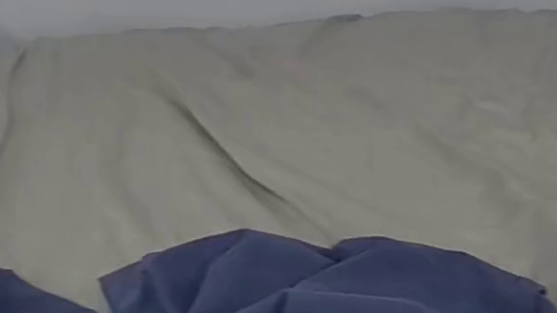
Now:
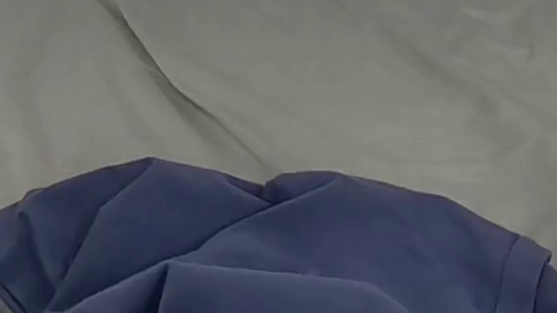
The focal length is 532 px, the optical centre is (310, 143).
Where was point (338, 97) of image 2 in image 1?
[379, 181]
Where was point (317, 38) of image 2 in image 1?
[358, 133]
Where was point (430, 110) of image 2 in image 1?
[452, 188]
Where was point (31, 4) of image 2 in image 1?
[103, 100]
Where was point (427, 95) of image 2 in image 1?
[449, 176]
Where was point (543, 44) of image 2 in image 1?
[544, 128]
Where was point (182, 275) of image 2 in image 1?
[289, 300]
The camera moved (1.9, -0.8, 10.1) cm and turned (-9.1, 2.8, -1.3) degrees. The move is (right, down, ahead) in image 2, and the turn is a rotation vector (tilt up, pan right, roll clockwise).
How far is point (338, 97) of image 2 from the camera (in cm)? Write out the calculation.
Same point in image 1: (379, 181)
Lens distortion: small
Corrected for the turn = (379, 181) rotated by (9.1, -2.8, 1.3) degrees = (353, 98)
Parallax in x = 353 − 338 = 15 px
Pixels from centre = 353 − 310 = 43 px
Depth = (focal length × move right − pixels from centre × move ahead) ÷ parallax = (532 × 1.9 − 43 × 10.1) ÷ 15 = (1010.8 − 434.3) ÷ 15 = 576.5 ÷ 15 = 38.4 cm
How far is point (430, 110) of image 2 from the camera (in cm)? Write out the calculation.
Same point in image 1: (452, 188)
Lens distortion: small
Corrected for the turn = (452, 188) rotated by (9.1, -2.8, 1.3) degrees = (424, 106)
Parallax in x = 424 − 430 = -6 px, too small to triangulate
Depth ≈ 37.0 cm
